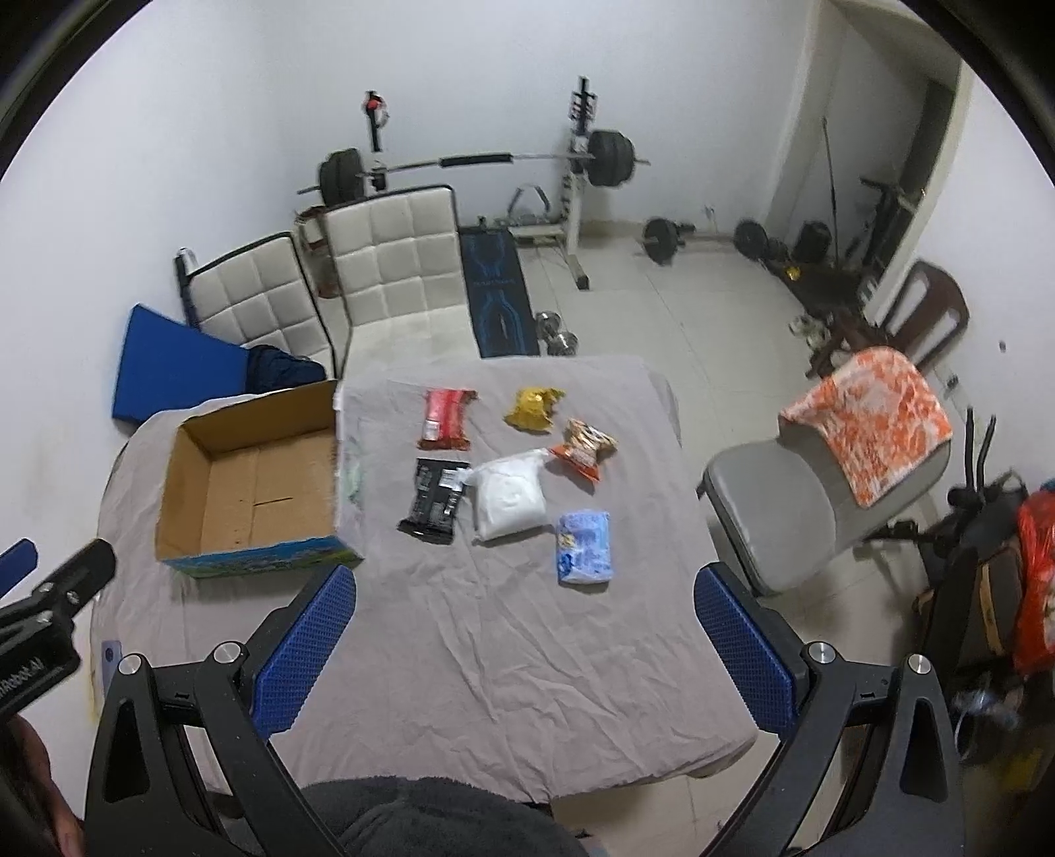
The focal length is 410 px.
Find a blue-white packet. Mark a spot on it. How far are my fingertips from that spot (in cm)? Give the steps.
Where the fingertips would meet: pixel (527, 560), depth: about 12.9 cm
Blue-white packet: pixel (584, 554), depth: about 49.8 cm
Ahead = object depth - fingertip depth = 49.8 - 12.9 = 36.9 cm
Right of the fingertips: about 7.6 cm
Down from the fingertips: about 9.8 cm
Distance = sqrt(ahead^2 + right^2 + down^2) = sqrt(36.9^2 + 7.6^2 + 9.8^2) = 38.9 cm
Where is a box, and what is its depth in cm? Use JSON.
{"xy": [247, 498], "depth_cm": 54.9}
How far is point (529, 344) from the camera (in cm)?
157.5
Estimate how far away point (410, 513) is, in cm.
55.3
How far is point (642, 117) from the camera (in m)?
1.60
